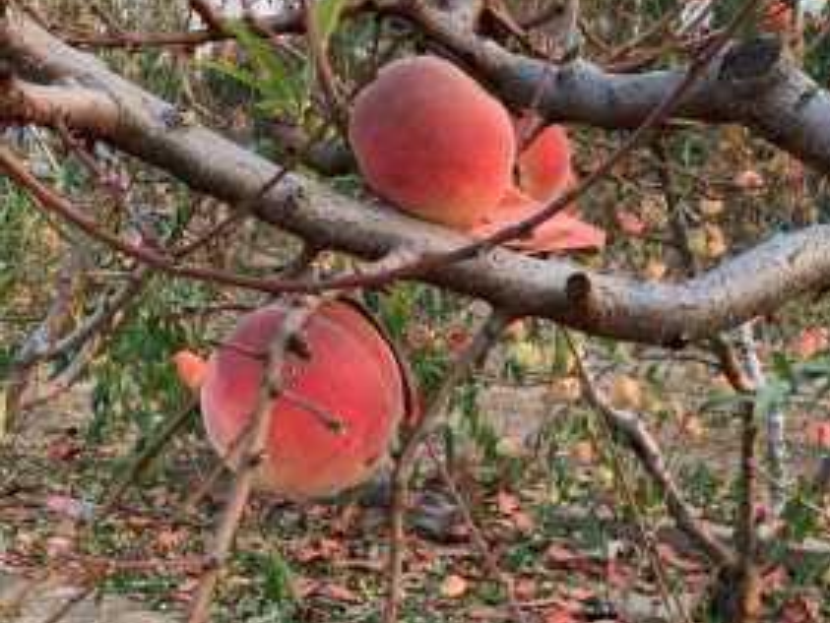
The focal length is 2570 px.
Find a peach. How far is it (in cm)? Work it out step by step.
Pixel: (308, 400)
Opposite edges: (202, 397), (403, 403)
Apparent size = sqrt((403 - 202)^2 + (403 - 397)^2) = 201 px
Actual size ≈ 7.5 cm
Distance from the camera = focal length * actual size / apparent size = 2570 * 7.5 / 201 = 95.9 cm
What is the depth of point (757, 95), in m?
1.161
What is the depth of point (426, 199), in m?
0.922
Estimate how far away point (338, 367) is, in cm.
93.7
